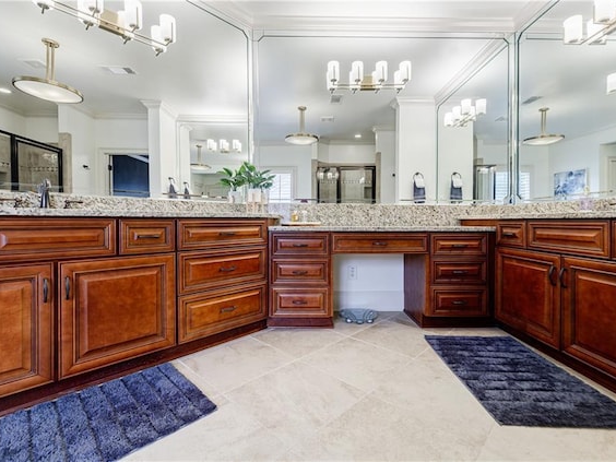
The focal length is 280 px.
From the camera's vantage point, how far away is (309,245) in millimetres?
2117

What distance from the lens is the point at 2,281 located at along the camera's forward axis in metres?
1.13

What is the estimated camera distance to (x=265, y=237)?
211 centimetres

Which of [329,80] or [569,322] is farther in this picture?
[329,80]

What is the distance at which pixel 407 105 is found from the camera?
2.74 m

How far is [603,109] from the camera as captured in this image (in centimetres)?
187

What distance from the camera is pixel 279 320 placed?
2.15 m

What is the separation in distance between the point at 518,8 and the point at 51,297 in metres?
3.80

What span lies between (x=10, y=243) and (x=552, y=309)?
2.66m

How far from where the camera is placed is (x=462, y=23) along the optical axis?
2.50 metres

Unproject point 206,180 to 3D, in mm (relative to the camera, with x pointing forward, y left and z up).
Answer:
(2455, 869, 433)

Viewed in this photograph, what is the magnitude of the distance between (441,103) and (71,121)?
3.01m

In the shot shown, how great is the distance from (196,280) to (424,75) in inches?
108

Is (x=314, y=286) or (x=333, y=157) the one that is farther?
(x=333, y=157)

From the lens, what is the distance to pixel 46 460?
3.15 ft

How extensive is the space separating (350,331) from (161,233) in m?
1.45

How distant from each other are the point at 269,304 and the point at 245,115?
1700 millimetres

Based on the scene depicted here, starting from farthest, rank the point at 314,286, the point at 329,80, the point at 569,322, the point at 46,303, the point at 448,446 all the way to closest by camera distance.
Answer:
the point at 329,80
the point at 314,286
the point at 569,322
the point at 46,303
the point at 448,446

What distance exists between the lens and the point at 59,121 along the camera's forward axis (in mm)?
1735

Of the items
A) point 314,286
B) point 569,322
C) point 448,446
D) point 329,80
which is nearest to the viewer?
point 448,446

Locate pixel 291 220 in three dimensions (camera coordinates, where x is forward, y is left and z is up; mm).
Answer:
(2606, 152, 100)

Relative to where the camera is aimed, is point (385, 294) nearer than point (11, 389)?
No

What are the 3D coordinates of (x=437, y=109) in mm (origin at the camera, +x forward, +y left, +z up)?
(2763, -1274, 1190)
